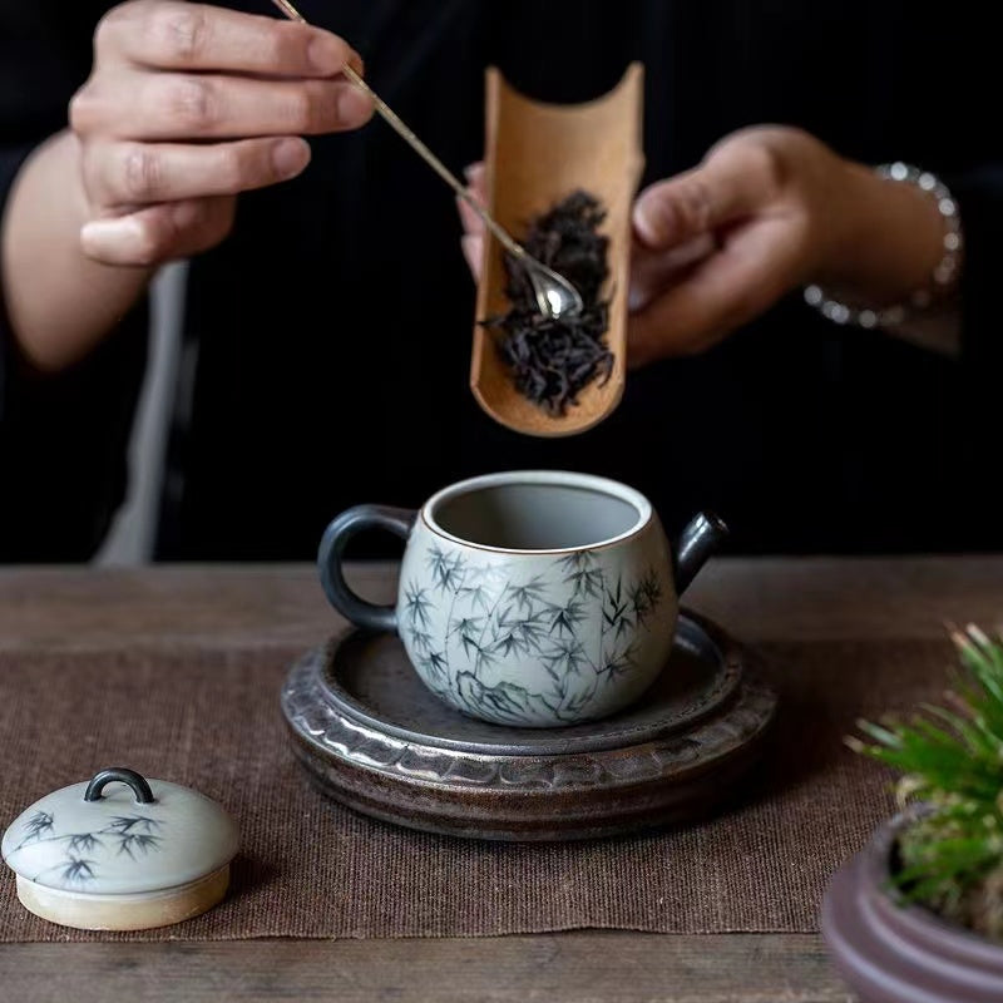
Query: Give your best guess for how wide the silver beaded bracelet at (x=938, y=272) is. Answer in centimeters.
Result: Approximately 6.9 cm
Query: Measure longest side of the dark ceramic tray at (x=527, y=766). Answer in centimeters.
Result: Approximately 13.5 cm
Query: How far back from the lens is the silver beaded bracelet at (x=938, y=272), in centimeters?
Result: Approximately 96.4 cm
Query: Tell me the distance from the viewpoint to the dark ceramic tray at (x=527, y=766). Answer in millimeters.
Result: Approximately 664 mm
